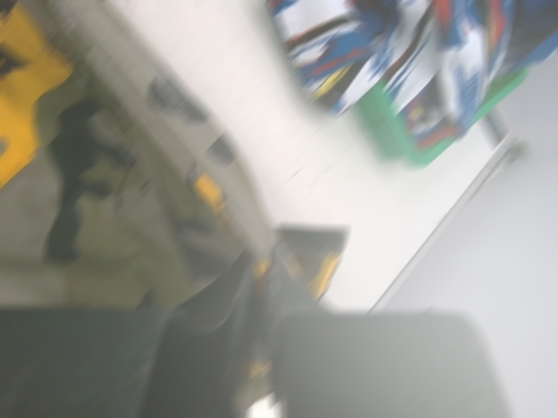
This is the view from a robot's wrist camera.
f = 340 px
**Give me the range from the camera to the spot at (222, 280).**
3.9 inches.

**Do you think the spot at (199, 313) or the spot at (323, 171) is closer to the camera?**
The spot at (199, 313).

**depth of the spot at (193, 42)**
13.1 inches.

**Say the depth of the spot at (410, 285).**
17.9 inches.

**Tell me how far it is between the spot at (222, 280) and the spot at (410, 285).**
16.2 inches.

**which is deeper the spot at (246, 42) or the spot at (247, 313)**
The spot at (246, 42).

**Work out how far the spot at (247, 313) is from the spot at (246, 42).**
13.6 inches.

